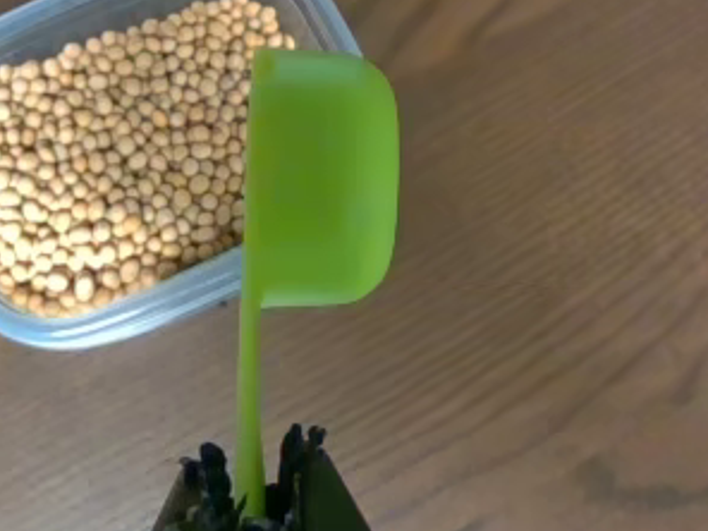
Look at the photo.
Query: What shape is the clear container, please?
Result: Rectangular with rounded corners
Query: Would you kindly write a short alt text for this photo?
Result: A robot's wrist camera view of a wood-grain surface, with a utensil beside a container of dried beans.
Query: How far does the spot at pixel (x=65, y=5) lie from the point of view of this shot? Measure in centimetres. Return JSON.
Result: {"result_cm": 26.0}
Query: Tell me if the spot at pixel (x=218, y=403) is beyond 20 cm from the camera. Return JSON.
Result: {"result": true}
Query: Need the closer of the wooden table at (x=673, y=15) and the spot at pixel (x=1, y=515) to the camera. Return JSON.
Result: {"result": "spot at pixel (x=1, y=515)"}
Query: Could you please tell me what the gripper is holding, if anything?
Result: The gripper is holding a green plastic scoop by its thin handle.
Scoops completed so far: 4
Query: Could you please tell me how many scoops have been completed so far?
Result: So far, 4 scoops have been completed.
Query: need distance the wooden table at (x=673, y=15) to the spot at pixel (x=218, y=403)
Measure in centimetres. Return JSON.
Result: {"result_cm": 27.4}
